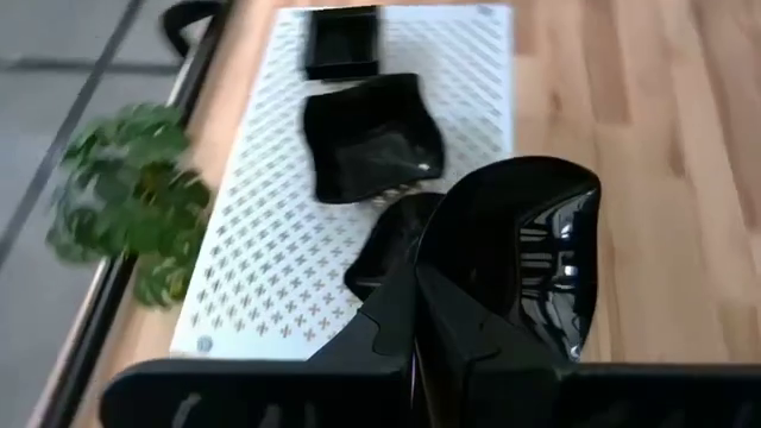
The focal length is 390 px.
Width-wise, the glossy black mini shaped plate near (371, 130) comes in at 8.6 cm.
Out of the glossy black mini shaped plate near (371, 130) and the potted plant, closest to the camera is the glossy black mini shaped plate.
